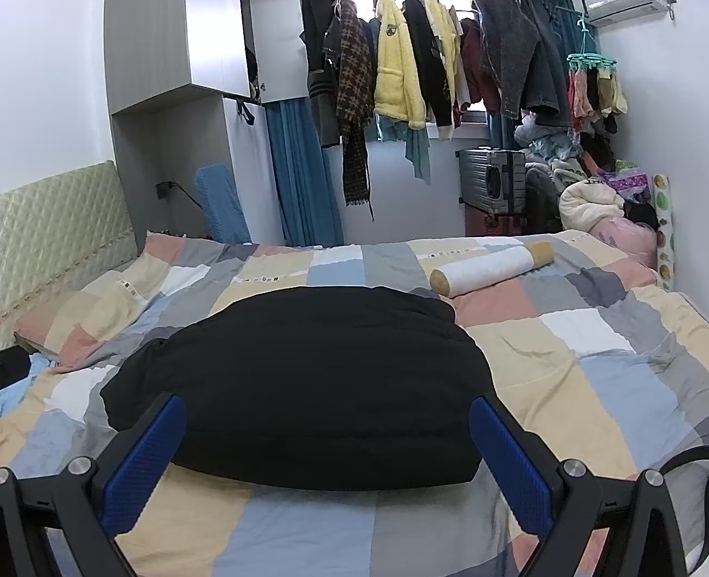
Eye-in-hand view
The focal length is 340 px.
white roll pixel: (490, 268)
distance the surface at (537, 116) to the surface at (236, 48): 172.2 centimeters
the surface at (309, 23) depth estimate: 129.2 centimeters
